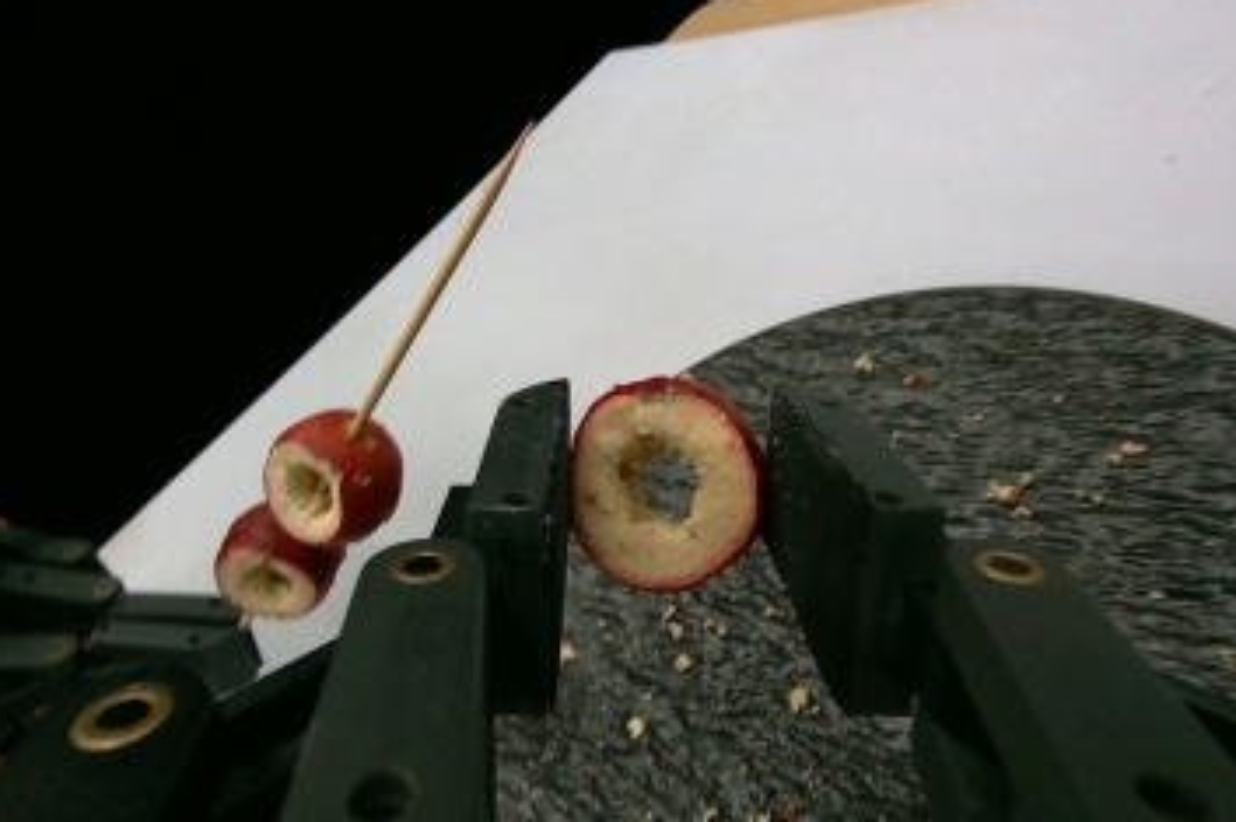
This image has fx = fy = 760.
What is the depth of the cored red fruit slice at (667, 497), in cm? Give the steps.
Physical span ~ 2.9 cm
Edge pixels: (667, 379), (667, 589)
Span in the image = 589 - 379 = 210 px
Depth = focal length * physical span / span in the image = 760 * 2.9 / 210 = 10.5 cm
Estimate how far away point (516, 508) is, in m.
0.076
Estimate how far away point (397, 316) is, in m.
0.452
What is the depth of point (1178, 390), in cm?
15.3
